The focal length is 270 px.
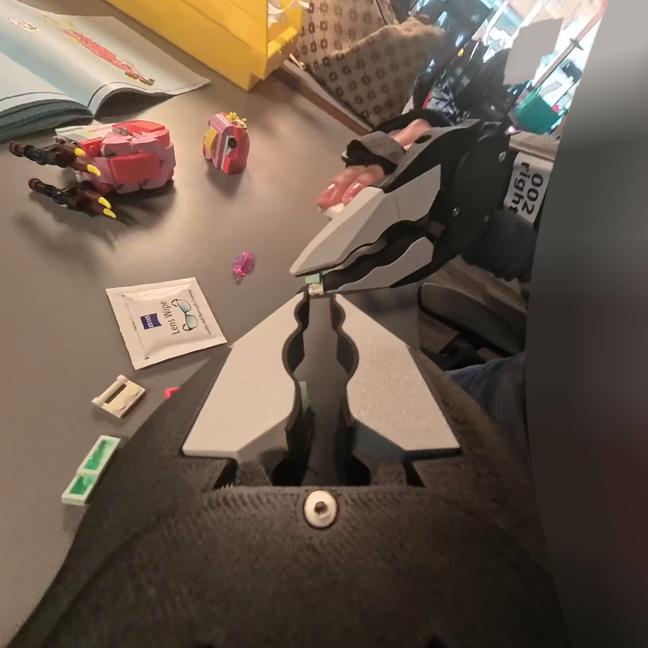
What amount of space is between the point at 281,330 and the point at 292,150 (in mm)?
348

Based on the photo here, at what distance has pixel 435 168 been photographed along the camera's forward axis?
0.497 feet

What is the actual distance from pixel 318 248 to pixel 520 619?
0.140 m

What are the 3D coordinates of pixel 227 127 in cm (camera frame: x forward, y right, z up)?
(24.0, -8.5, 17.3)

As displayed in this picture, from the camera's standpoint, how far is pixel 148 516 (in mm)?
52

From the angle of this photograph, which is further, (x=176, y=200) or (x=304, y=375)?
(x=176, y=200)

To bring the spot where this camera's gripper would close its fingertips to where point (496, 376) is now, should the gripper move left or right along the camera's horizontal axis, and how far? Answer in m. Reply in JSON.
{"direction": "right", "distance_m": 0.182}

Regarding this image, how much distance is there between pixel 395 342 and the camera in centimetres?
9.9

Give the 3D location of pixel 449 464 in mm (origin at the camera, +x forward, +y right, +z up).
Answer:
(62, 28, -32)

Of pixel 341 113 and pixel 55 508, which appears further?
pixel 341 113

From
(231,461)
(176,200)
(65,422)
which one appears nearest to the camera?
(231,461)

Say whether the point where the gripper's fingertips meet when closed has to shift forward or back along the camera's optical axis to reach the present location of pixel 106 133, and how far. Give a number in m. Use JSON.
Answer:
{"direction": "forward", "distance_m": 0.030}

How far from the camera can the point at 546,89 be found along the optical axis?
3884mm

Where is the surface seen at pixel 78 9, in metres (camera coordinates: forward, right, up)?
(0.299, -0.270, 0.346)

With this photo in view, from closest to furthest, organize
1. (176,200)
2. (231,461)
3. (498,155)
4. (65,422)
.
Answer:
(231,461), (65,422), (498,155), (176,200)

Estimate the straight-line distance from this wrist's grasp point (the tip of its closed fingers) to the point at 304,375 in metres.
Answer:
0.065

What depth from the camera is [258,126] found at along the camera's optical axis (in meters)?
0.350

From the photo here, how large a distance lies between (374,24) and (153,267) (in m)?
0.611

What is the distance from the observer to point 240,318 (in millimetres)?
192

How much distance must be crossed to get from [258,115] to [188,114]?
0.111 m

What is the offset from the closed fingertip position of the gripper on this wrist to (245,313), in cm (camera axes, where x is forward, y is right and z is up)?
(4.3, -5.6, -0.8)

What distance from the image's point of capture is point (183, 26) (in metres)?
0.339

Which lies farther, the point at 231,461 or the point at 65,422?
the point at 65,422

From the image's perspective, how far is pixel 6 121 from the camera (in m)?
0.177

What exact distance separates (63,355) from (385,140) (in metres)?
0.207

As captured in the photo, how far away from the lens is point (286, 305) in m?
0.119

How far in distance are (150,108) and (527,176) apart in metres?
0.335
